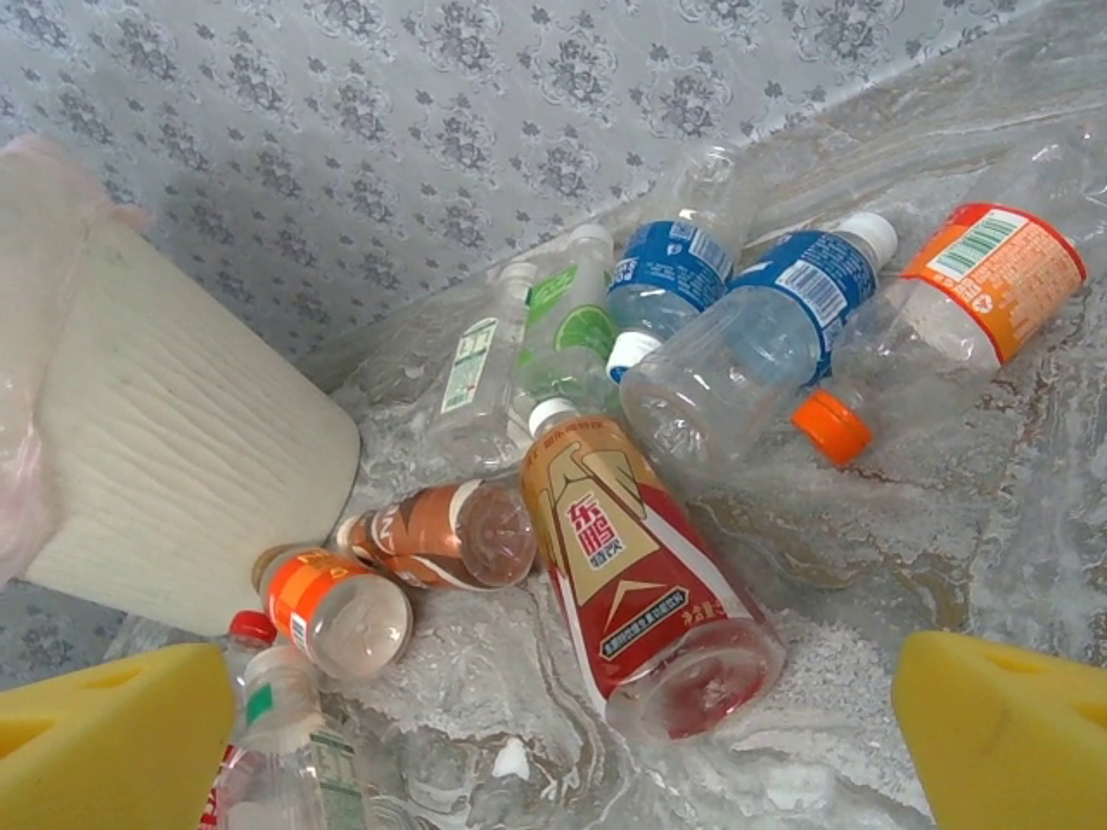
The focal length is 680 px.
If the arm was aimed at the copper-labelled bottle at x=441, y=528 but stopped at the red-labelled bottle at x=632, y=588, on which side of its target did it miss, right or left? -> right
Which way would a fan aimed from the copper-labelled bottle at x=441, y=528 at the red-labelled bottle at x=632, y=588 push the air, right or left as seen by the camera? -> right
